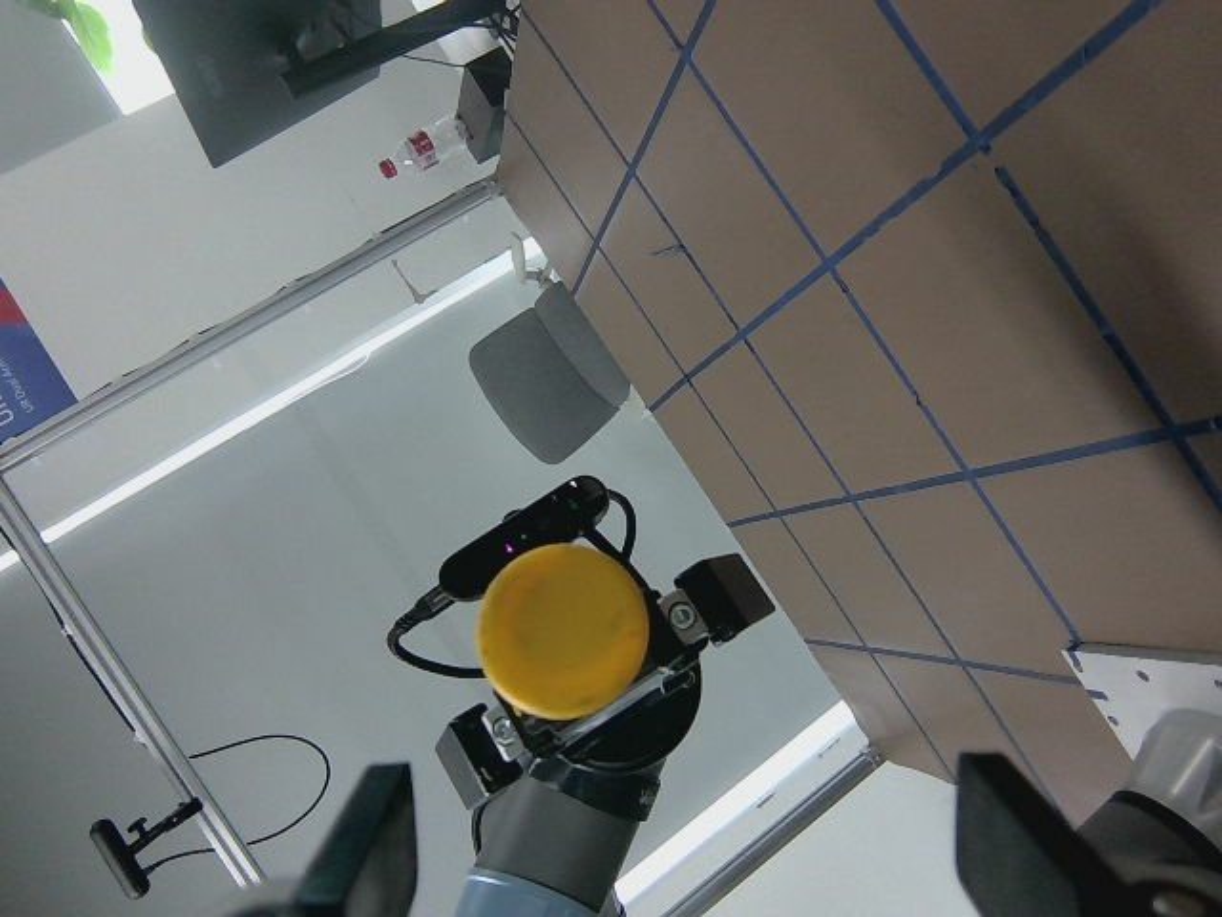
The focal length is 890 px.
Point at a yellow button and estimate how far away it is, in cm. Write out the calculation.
Position in the image: (562, 616)
Edge pixels: (563, 545), (563, 719)
Span in the image = 719 - 545 = 174 px
Real span ≈ 4.4 cm
Depth = focal length × real span / span in the image = 890 × 4.4 / 174 = 22.5 cm
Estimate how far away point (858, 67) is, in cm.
66.1
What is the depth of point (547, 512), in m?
0.420
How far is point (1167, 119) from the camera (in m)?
0.484
